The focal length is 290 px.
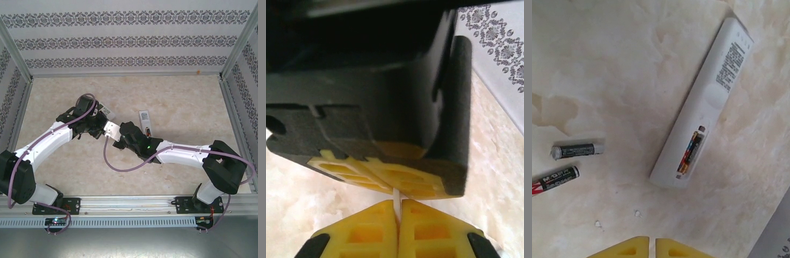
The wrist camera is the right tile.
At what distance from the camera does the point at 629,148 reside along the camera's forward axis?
270 millimetres

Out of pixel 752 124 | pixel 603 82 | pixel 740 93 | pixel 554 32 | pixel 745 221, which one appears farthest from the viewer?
pixel 745 221

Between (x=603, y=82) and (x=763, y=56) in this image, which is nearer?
(x=603, y=82)

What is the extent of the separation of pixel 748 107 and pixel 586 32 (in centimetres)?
25.7

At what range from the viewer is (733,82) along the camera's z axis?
31.4cm

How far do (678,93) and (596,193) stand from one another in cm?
12.4

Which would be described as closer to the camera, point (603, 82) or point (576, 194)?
point (603, 82)

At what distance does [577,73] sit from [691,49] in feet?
0.390

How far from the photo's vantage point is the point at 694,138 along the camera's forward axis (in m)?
0.302

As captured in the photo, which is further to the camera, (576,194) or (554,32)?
(576,194)

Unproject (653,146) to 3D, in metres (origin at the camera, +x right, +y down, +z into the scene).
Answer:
(-0.008, 0.018, 0.292)

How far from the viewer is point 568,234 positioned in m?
0.256

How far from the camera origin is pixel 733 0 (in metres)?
0.295

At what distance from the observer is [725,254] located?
54.2cm

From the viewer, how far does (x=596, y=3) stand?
0.658 feet

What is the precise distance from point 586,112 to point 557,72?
4.0 centimetres

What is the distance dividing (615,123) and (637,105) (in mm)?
26

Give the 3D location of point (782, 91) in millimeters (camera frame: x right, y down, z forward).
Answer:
(184, -56, 446)

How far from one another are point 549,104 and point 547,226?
108mm

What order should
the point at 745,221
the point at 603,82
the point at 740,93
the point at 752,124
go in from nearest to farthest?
1. the point at 603,82
2. the point at 740,93
3. the point at 752,124
4. the point at 745,221

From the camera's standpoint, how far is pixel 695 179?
1.213 feet

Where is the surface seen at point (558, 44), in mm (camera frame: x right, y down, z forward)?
(-68, -56, 192)

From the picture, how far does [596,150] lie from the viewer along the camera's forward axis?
235mm
